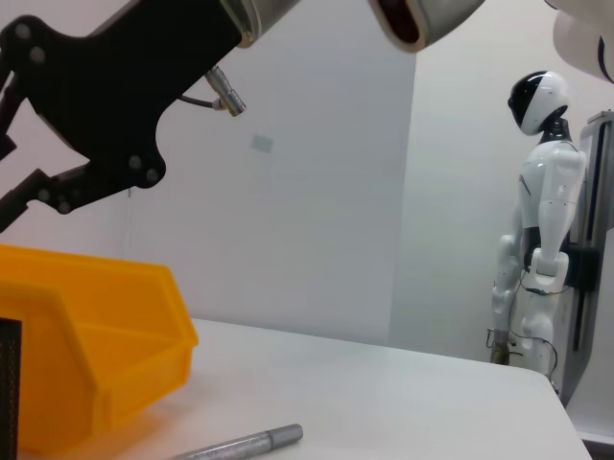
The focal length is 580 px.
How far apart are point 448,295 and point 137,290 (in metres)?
2.102

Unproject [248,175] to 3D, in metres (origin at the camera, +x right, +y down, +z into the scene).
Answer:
(-0.073, -0.080, 0.827)

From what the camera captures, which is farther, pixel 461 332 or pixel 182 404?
pixel 461 332

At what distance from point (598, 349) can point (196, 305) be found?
4.897ft

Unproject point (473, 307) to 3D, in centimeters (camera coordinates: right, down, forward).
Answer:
(71.7, 31.1, 243.8)

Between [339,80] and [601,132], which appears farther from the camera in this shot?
[601,132]

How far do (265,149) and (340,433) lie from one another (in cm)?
44.8

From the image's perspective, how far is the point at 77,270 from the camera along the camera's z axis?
51.9 cm

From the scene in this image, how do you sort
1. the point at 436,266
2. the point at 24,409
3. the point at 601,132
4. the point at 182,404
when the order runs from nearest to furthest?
the point at 24,409, the point at 182,404, the point at 601,132, the point at 436,266

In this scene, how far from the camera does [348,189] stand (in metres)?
0.801

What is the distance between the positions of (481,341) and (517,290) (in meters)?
0.393

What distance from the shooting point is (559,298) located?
1.836m

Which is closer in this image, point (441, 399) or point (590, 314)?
point (441, 399)

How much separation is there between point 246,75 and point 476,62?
179.7cm

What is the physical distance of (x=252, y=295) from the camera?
2.715ft

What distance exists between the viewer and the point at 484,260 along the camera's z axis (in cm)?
241.8

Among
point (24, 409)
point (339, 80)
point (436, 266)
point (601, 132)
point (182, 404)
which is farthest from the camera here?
point (436, 266)

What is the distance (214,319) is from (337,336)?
17.7 cm

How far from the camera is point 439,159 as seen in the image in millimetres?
2417

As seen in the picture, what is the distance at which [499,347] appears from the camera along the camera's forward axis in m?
2.207

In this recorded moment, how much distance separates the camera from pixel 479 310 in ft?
7.990

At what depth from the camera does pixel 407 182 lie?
2.449 metres

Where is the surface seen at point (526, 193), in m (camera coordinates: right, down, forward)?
(0.729, -0.127, 1.904)
